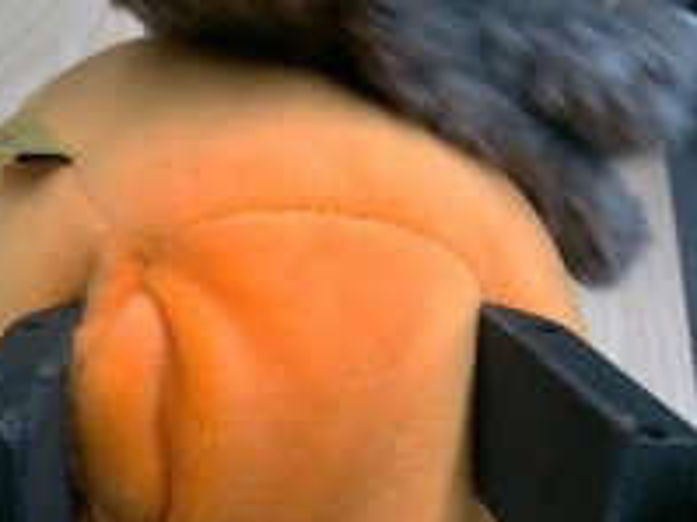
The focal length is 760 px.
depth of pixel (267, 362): 8 centimeters
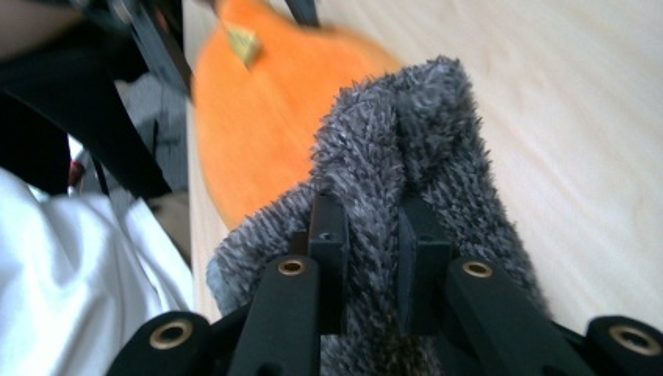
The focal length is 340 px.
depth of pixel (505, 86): 24 centimeters
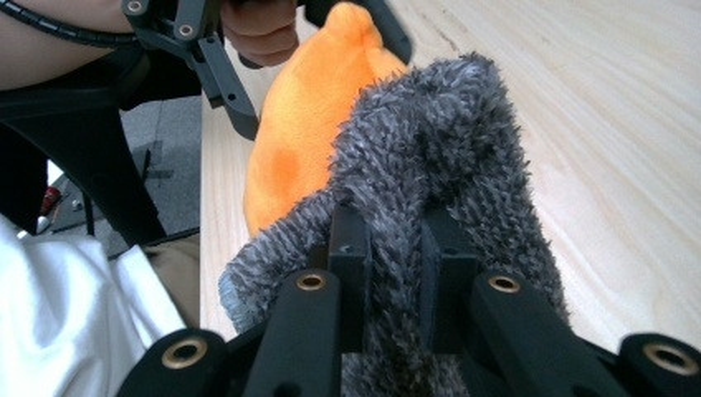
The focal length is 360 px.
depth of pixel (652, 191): 23 centimeters
